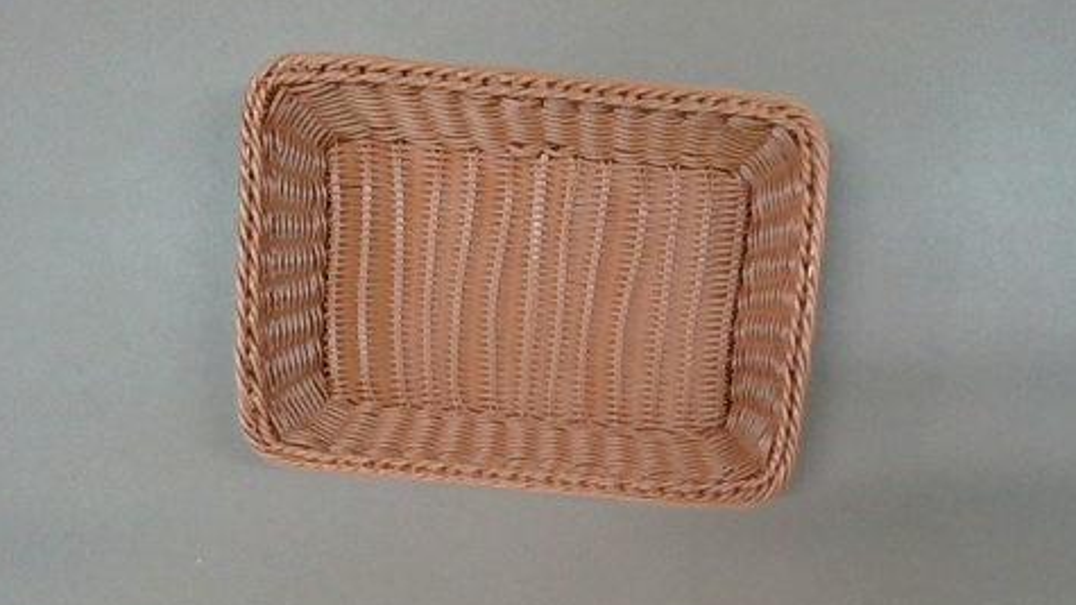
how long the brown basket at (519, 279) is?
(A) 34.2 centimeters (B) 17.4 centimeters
A

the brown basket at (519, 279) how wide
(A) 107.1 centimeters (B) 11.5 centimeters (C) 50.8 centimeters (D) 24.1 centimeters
D

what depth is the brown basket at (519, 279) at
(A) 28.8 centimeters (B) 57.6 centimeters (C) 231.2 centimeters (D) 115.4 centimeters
B

